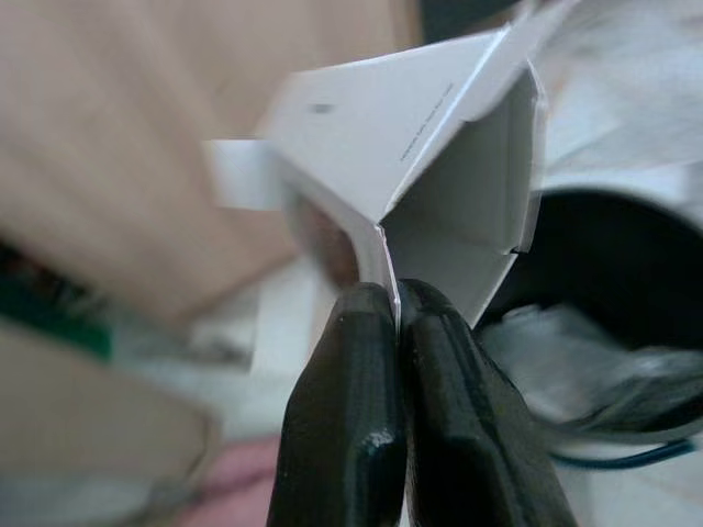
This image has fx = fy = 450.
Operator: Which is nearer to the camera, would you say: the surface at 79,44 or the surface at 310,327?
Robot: The surface at 79,44
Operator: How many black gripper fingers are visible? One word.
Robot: Two
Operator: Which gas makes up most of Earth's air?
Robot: Nitrogen
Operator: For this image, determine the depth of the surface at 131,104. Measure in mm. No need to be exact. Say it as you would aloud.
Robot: Four hundred ninety-two millimetres
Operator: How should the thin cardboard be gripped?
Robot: Gently, by one wall's edge
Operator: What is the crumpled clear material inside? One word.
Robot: Bin
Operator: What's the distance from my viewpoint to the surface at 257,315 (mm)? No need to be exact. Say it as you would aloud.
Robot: Eight hundred sixty-two millimetres
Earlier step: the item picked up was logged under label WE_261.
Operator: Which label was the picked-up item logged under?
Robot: The picked-up item was logged under label WE_261.
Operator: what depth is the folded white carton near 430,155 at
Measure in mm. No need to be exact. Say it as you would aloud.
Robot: One hundred millimetres
